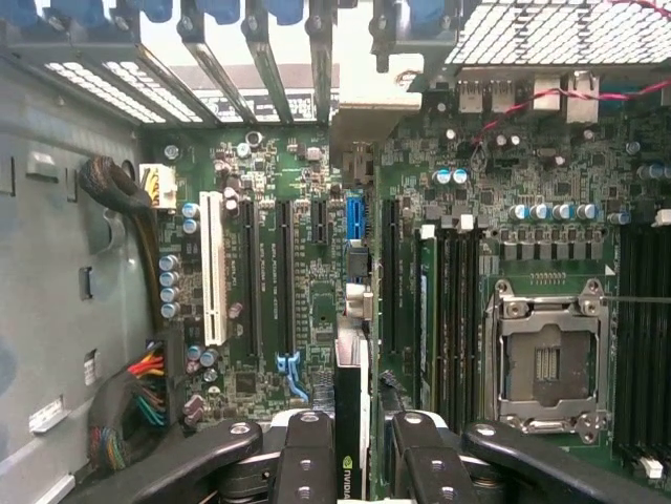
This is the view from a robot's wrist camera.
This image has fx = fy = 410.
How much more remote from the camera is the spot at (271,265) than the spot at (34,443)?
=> 9.3 cm.
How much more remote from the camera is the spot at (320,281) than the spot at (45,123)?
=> 8.7 cm.
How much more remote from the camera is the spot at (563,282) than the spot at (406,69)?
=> 13.0 cm.
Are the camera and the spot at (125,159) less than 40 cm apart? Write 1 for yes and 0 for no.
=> 1
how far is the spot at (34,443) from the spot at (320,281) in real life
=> 14.9 cm.
